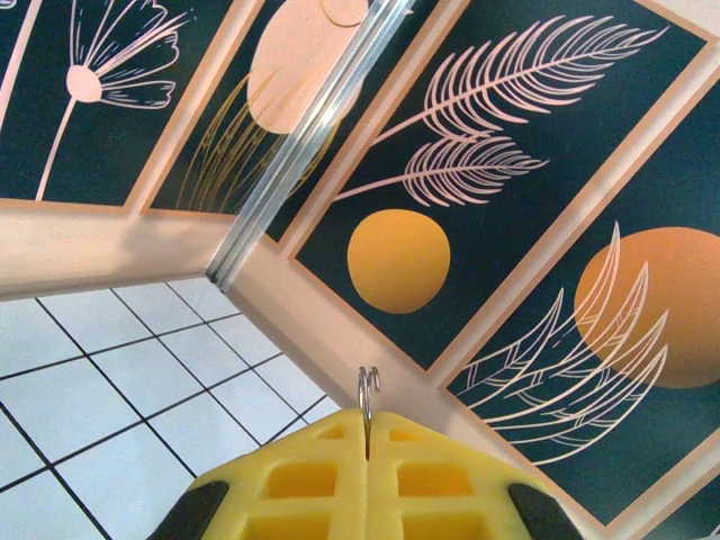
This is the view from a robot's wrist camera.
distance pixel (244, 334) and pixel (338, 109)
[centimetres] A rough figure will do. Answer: 41 cm
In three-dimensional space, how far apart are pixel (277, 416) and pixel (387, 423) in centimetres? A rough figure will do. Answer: 55 cm
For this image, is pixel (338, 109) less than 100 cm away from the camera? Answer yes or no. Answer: Yes
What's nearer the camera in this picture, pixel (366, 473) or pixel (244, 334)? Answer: Pixel (366, 473)
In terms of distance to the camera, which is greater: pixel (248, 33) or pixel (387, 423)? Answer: Pixel (248, 33)
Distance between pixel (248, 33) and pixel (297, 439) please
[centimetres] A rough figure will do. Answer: 57 cm
